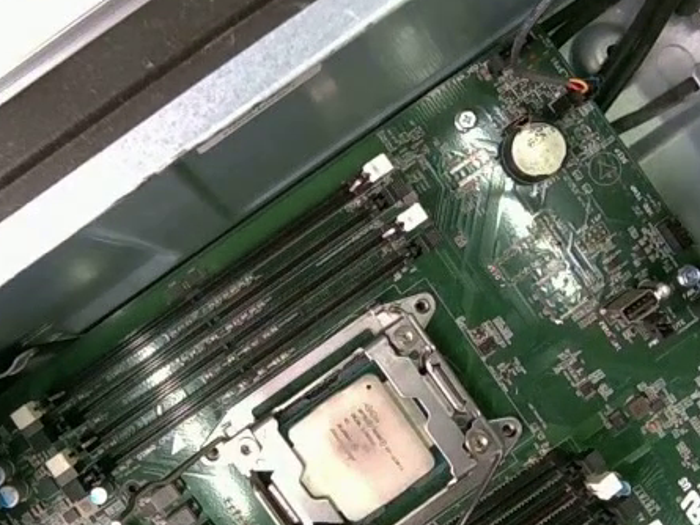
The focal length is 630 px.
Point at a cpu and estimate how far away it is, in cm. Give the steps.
Location: (362, 439)
Opposite edges: (306, 488), (405, 416)
Span in pixels = √((405 - 306)² + (488 - 416)²) = 122 px
Real span ≈ 4.4 cm
Depth = focal length · real span / span in pixels = 630 · 4.4 / 122 = 22.7 cm
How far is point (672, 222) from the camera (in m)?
0.224
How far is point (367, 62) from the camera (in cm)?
14.4
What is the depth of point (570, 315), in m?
0.229
